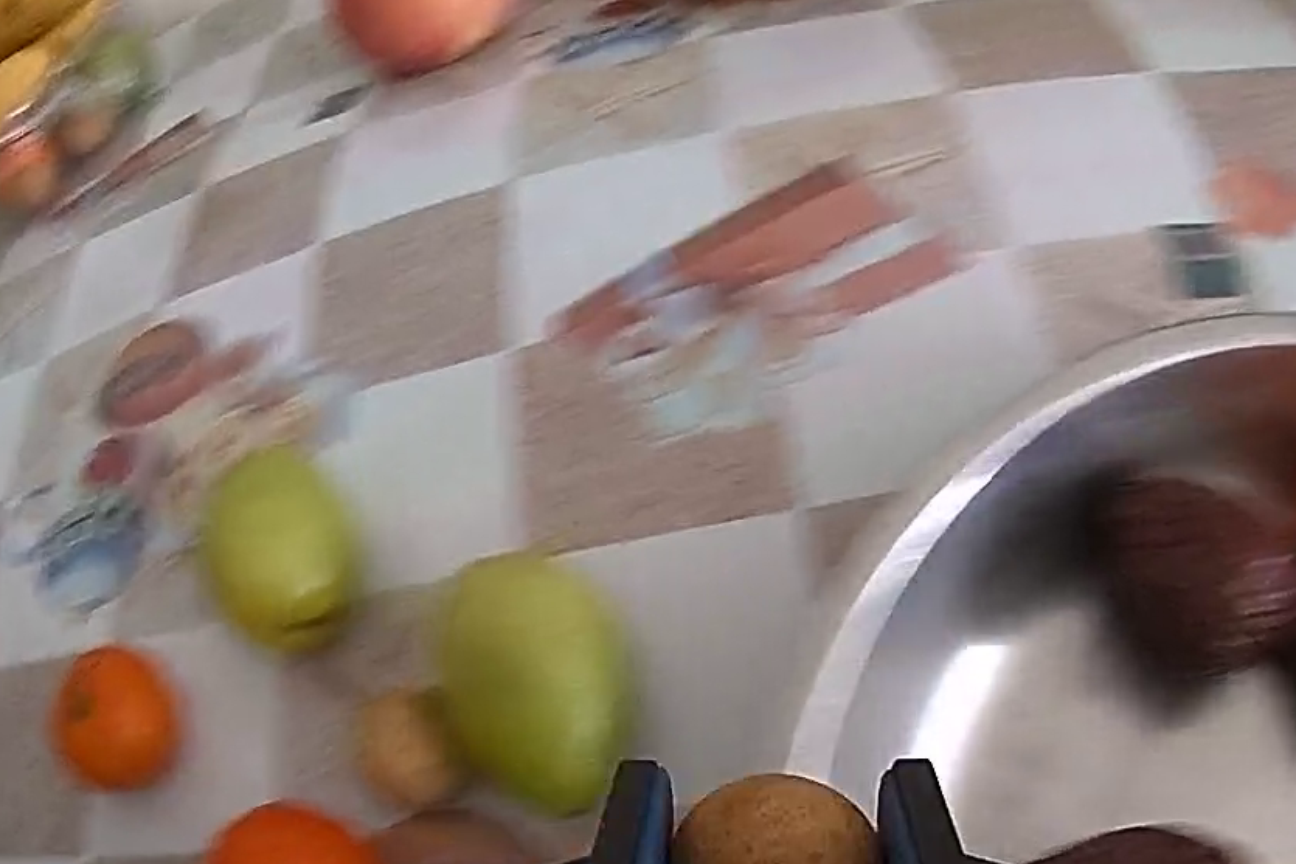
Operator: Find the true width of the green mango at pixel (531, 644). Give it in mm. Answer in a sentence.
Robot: The width of the green mango at pixel (531, 644) is 37 millimeters.
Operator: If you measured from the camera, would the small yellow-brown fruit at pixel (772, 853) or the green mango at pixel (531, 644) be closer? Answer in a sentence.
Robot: Between the small yellow-brown fruit at pixel (772, 853) and the green mango at pixel (531, 644), the lens is nearest to the small yellow-brown fruit.
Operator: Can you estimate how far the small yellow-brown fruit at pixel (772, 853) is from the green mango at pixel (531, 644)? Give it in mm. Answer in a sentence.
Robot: The actual distance between the green mango at pixel (531, 644) and the small yellow-brown fruit at pixel (772, 853) is close to 75 millimeters.
